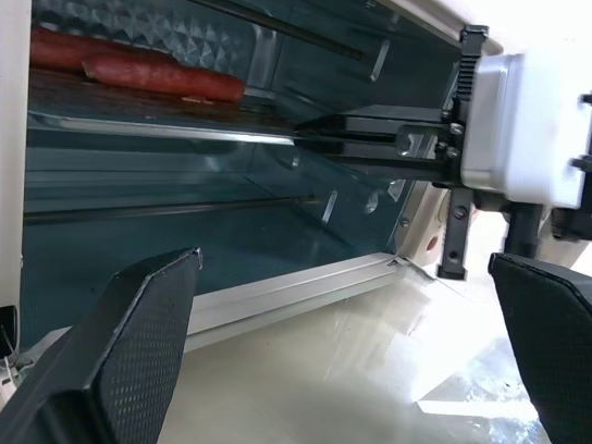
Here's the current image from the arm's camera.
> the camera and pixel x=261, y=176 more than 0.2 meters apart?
yes
